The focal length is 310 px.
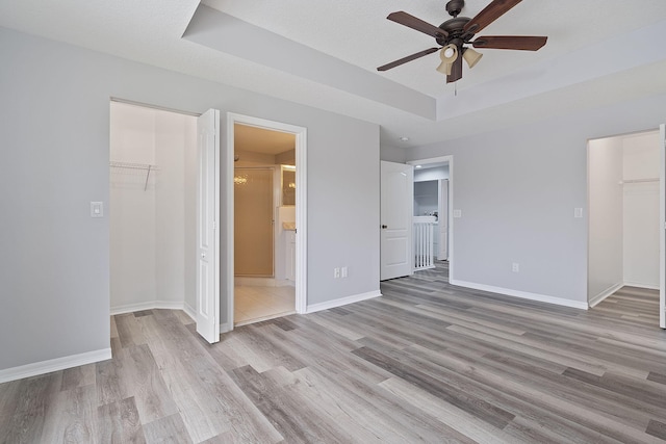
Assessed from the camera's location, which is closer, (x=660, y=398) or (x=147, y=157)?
(x=660, y=398)

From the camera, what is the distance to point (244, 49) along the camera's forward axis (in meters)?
2.55

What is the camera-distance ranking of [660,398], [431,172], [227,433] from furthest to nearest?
[431,172], [660,398], [227,433]

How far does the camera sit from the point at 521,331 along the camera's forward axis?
3.11m

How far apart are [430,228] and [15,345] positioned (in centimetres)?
641

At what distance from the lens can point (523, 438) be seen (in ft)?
5.30

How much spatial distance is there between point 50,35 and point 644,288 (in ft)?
25.1

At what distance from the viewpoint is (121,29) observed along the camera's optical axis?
7.15 ft

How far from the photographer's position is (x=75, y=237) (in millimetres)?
2395

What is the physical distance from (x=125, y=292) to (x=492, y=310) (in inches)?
174

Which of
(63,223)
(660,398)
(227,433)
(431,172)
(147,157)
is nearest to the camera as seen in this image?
(227,433)

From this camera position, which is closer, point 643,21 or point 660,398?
point 660,398

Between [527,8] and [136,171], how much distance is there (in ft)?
13.8

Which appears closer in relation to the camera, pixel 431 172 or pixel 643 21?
pixel 643 21

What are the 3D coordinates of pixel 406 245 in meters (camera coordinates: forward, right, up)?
(5.86, 1.37, -0.45)

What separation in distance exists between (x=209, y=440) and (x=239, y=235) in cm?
400

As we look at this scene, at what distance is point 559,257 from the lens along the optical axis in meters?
4.04

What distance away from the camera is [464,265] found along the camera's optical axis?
505 centimetres

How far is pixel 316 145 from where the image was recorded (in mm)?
3787

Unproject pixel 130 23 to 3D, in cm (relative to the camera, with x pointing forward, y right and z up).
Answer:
(211, -136, 134)

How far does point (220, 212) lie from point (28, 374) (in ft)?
5.81

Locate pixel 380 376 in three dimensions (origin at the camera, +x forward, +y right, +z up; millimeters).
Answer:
(2236, 337, -1105)

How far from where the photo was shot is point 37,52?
2.27m
